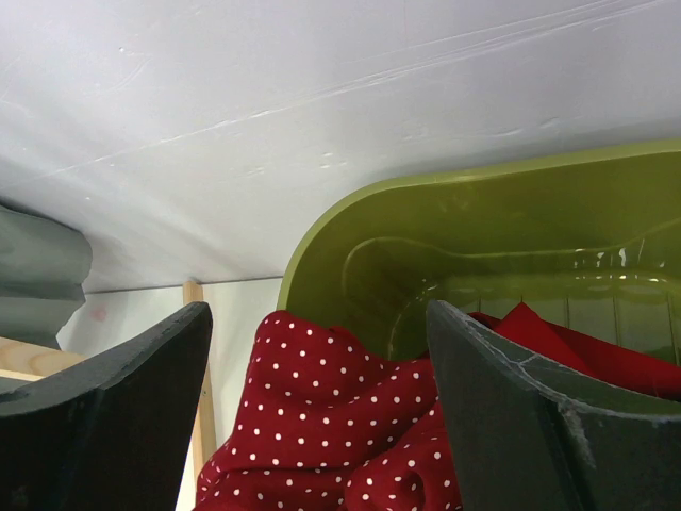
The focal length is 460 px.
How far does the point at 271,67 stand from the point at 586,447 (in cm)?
22.0

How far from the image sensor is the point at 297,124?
27.1 centimetres

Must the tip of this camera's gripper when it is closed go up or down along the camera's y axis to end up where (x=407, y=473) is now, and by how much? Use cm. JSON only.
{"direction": "down", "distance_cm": 8.1}

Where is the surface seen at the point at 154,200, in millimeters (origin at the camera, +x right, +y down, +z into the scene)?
(-156, -46, 378)

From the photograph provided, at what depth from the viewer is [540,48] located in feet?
0.678

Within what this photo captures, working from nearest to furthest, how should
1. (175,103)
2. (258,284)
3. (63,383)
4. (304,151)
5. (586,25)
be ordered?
(63,383), (586,25), (175,103), (304,151), (258,284)

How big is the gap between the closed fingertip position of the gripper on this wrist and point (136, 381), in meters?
0.069

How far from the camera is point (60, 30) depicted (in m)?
0.220

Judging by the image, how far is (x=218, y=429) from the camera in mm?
473

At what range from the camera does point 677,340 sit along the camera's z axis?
0.318 m

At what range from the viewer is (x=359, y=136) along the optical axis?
27.7cm

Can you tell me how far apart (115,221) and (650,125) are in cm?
41.7

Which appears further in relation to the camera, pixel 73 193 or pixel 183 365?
pixel 73 193

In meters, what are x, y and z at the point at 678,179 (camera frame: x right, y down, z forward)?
(0.171, -0.039, 0.239)

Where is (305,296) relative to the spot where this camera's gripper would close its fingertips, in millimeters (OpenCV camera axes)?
(-15, 10, 154)

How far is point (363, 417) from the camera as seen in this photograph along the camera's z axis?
0.238 m

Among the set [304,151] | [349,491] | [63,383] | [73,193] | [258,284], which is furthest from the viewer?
[258,284]

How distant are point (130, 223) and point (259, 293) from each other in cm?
16.1

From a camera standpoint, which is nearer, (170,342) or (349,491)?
(170,342)

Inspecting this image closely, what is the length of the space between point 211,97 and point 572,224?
0.234 m

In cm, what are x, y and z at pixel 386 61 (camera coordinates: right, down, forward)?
(2.2, -9.3, 22.2)

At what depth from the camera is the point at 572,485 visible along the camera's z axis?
65 millimetres

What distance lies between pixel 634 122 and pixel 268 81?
0.626ft

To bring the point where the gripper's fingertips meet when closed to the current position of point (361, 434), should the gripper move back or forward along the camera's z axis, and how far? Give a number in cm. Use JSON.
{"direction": "forward", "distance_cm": 8.7}

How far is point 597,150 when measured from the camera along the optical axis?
24.2 centimetres

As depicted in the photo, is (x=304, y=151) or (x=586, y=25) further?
(x=304, y=151)

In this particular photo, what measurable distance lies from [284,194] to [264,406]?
6.47 inches
